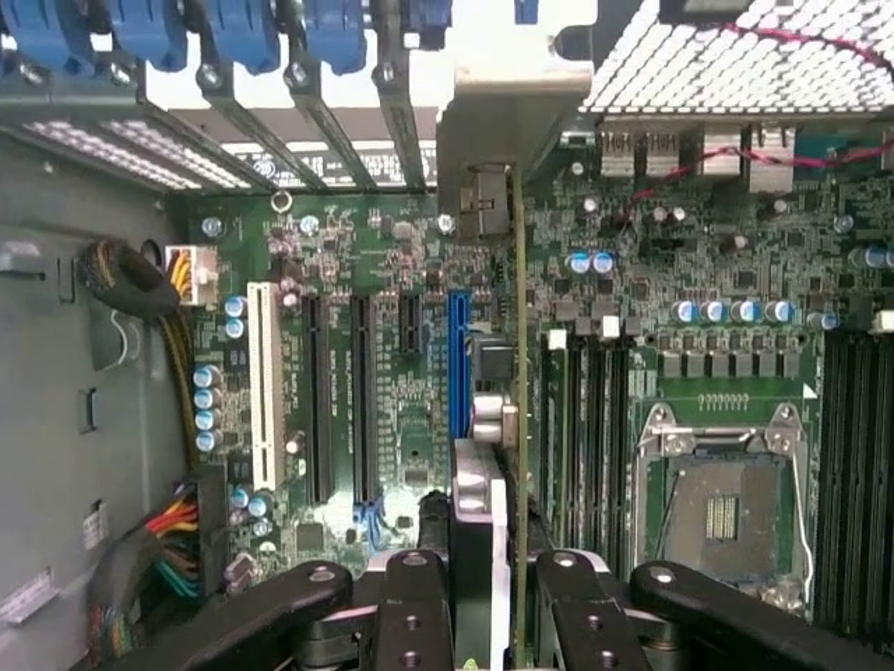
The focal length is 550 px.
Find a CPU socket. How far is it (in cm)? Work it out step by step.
Pixel: (720, 509)
Edge pixels: (633, 498), (802, 498)
Size in pixels = 802 − 633 = 169 px
Real size ≈ 7.2 cm
Distance = focal length × real size ÷ size in pixels = 550 × 7.2 ÷ 169 = 23.4 cm
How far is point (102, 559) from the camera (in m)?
0.183
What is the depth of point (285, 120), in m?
0.146
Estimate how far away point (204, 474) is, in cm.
22.6
